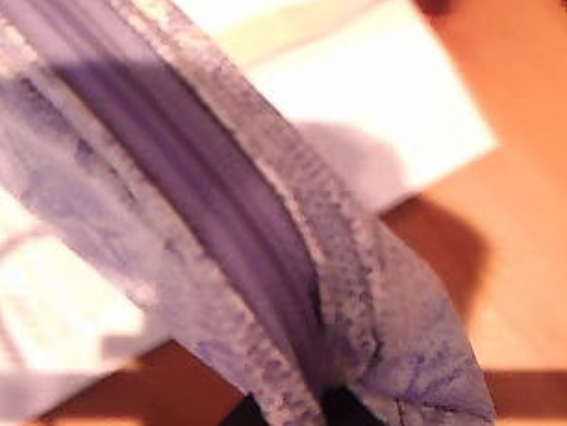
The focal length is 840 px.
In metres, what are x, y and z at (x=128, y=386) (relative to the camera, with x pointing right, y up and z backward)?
(-0.048, -0.053, -0.258)

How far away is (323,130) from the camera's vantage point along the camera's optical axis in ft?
0.873

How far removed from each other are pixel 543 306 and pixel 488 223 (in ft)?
0.101

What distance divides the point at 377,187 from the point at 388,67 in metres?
0.039

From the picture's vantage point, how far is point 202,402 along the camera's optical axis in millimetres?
257

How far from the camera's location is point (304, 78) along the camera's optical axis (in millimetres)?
269

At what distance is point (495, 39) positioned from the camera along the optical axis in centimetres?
27.0

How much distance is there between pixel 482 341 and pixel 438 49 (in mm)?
94

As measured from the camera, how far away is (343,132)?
0.266 m

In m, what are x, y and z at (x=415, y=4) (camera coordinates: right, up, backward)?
(0.043, 0.067, -0.272)

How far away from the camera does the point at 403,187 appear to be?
26.4 cm

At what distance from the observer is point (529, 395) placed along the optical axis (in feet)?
0.837

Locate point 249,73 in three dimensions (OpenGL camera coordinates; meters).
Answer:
(-0.011, 0.045, -0.269)

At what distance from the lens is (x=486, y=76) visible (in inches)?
10.56

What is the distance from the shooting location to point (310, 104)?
267mm
